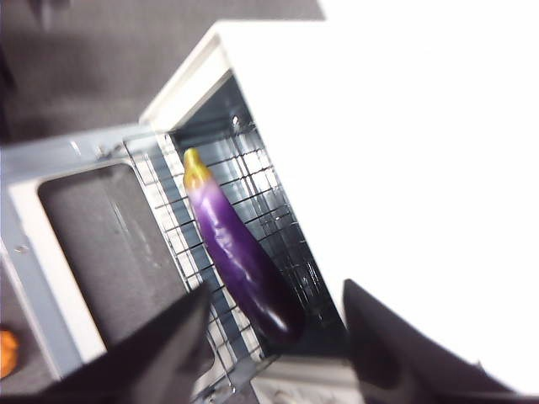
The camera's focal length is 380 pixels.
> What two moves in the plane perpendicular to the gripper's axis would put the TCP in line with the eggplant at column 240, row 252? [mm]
32 millimetres left, 92 millimetres down
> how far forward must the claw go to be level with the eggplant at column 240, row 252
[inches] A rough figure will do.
8 inches
